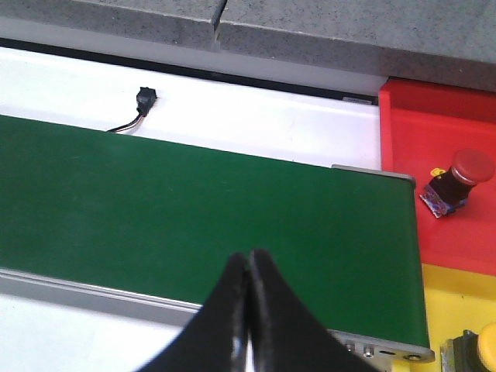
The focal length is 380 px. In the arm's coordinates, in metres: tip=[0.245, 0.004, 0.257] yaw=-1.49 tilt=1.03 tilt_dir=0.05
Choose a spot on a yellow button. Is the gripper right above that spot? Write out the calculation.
Yellow button: at (486, 342)
Where the gripper would land: below the image
Gap right in the image ~ 0.172 m
Gap up in the image ~ 0.028 m
Image right, in the arm's axes = (cos(yaw), sin(yaw)) = (cos(-1.49), sin(-1.49)) = (0.081, -0.997)
Image up, in the arm's axes = (-sin(yaw), cos(yaw)) = (0.997, 0.081)
Move = gap right * image right + gap up * image up = 0.172 * (0.081, -0.997) + 0.028 * (0.997, 0.081) = (0.042, -0.169) m
New position = tip + move = (0.245, 0.004) + (0.042, -0.169) = (0.287, -0.165) m
Length of the move = sqrt(0.042**2 + (-0.169)**2) = 0.174 m
Lined up (within 0.02 m)? 0.174 >= 0.02, so no
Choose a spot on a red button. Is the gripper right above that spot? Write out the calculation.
Red button: at (474, 166)
Where the gripper would land: below the image
Gap right in the image ~ 0.219 m
Gap up in the image ~ 0.184 m
Image right, in the arm's axes = (cos(yaw), sin(yaw)) = (cos(-1.49), sin(-1.49)) = (0.081, -0.997)
Image up, in the arm's axes = (-sin(yaw), cos(yaw)) = (0.997, 0.081)
Move = gap right * image right + gap up * image up = 0.219 * (0.081, -0.997) + 0.184 * (0.997, 0.081) = (0.201, -0.203) m
New position = tip + move = (0.245, 0.004) + (0.201, -0.203) = (0.446, -0.199) m
Length of the move = sqrt(0.201**2 + (-0.203)**2) = 0.286 m
Lined up (within 0.02 m)? 0.286 >= 0.02, so no
